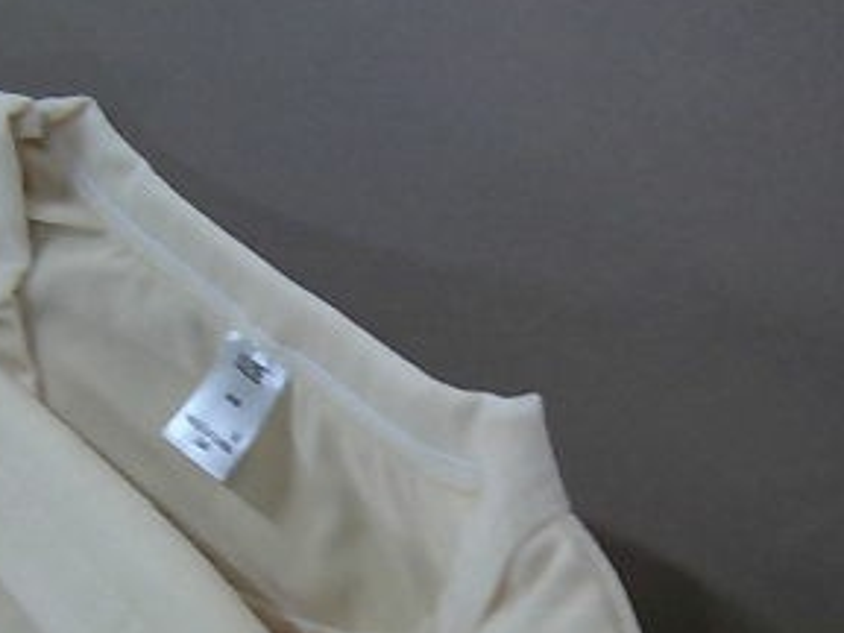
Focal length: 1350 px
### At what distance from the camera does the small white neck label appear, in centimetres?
24.6 cm from the camera.

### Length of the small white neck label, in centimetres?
About 2.4 cm, I think.

